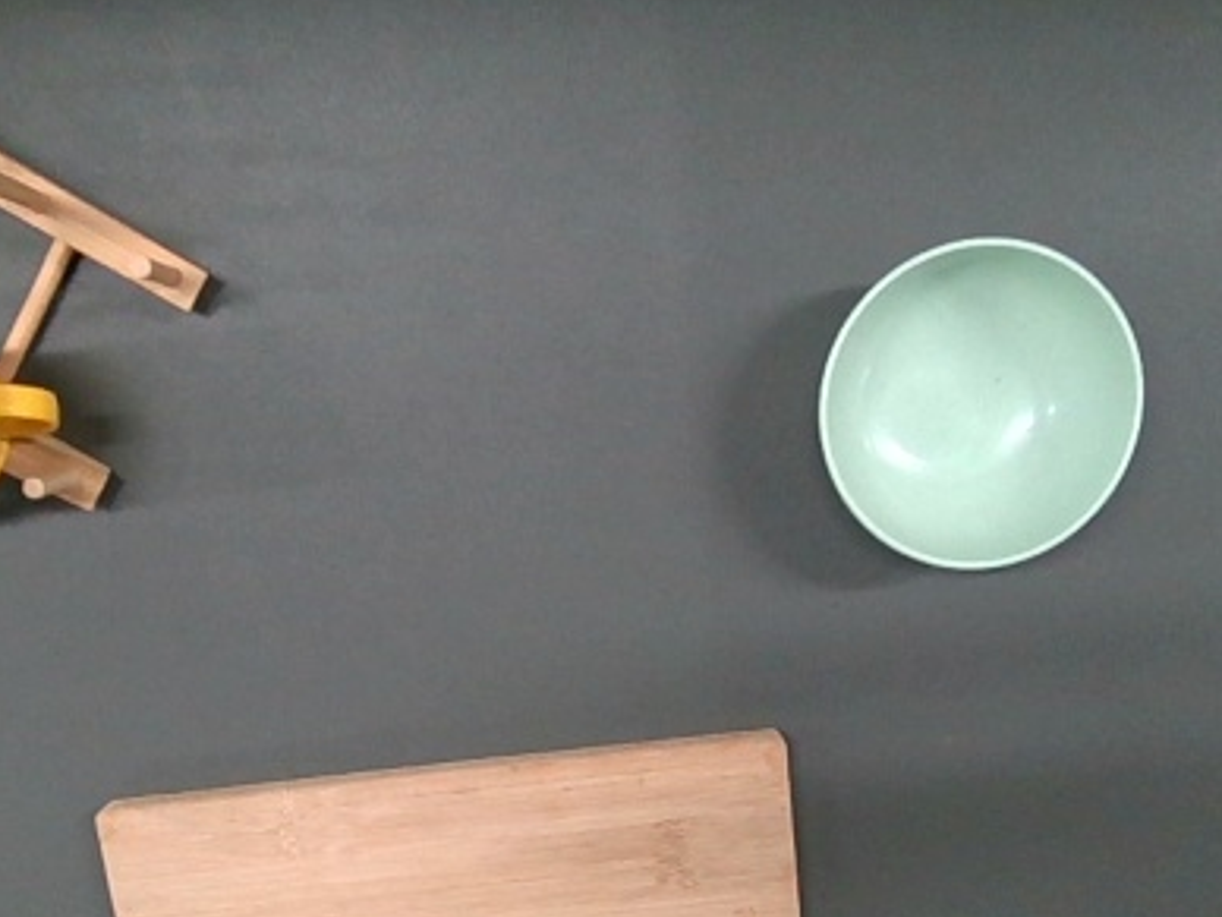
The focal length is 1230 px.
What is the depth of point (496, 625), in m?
0.576
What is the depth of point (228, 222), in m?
0.537
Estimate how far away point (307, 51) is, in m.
0.523
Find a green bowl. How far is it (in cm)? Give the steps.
Location: (984, 376)
Endpoints: (981, 241), (981, 568)
Size in the image = 568 − 241 = 327 px
True size ≈ 13.8 cm
Distance from the camera = focal length × true size / size in the image = 1230 × 13.8 / 327 = 51.9 cm
